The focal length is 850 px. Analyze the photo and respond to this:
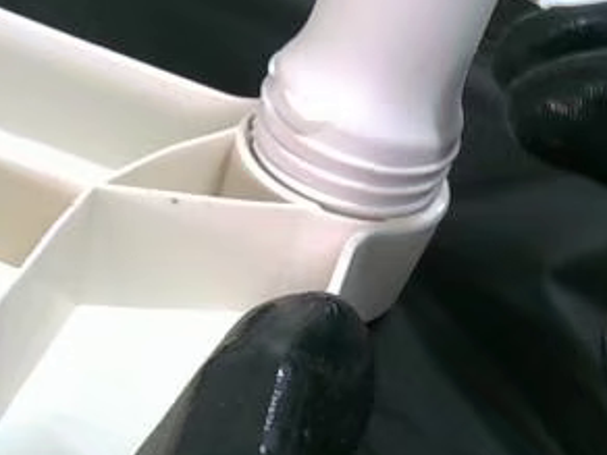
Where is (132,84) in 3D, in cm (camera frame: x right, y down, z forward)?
(-3.4, -2.9, 18.0)

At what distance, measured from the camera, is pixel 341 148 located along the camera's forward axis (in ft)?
0.552

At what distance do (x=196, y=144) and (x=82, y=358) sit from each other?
4.7cm

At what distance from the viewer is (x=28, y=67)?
0.594 ft

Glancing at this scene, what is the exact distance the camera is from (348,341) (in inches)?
3.46

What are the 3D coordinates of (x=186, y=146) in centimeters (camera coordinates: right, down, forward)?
(-2.2, -1.6, 17.0)

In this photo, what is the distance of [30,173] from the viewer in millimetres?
168

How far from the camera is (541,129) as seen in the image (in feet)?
0.493

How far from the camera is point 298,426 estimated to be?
69 mm

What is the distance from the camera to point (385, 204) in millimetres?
173

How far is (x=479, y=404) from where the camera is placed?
0.195m

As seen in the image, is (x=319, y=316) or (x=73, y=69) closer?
(x=319, y=316)

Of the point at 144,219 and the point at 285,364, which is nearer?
the point at 285,364

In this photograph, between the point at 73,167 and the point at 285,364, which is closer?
the point at 285,364

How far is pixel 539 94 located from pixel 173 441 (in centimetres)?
10.6

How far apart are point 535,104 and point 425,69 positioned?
27 millimetres

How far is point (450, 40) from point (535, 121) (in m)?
0.027

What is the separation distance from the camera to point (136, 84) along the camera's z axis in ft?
0.589

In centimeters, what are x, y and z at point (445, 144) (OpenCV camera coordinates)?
(3.1, -1.8, 17.8)

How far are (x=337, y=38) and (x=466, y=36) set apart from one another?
0.085 ft
